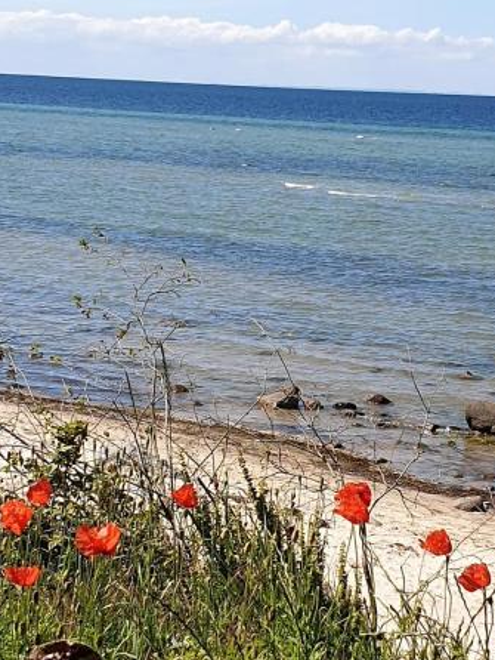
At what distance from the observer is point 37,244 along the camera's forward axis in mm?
30497

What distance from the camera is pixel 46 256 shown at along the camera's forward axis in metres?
28.7

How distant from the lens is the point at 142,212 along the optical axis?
127ft

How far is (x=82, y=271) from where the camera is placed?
27.1 m

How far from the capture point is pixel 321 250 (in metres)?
31.7

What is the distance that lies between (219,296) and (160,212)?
15.0 metres

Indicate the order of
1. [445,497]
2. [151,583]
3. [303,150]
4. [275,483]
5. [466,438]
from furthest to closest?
[303,150] > [466,438] > [445,497] > [275,483] > [151,583]

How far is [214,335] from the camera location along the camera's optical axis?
811 inches

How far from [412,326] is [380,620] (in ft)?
48.7

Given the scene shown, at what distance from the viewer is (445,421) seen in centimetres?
1614

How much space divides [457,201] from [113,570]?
142 ft

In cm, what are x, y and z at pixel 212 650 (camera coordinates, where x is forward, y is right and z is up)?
(446, -12, -111)

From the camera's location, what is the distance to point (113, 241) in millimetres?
31320

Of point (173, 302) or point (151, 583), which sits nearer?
point (151, 583)

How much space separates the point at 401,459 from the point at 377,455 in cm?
37

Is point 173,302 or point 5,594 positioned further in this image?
point 173,302

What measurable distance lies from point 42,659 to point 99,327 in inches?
735

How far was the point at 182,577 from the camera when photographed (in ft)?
18.1

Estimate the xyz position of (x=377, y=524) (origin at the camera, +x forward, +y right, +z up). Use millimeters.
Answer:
(10650, 1076, -1607)

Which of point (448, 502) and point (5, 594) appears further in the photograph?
point (448, 502)

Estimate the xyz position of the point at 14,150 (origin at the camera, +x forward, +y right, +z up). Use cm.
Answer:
(6381, -1137, 873)

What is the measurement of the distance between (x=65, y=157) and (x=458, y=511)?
5096 centimetres

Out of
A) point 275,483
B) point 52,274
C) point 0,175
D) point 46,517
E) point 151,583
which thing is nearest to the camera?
point 151,583
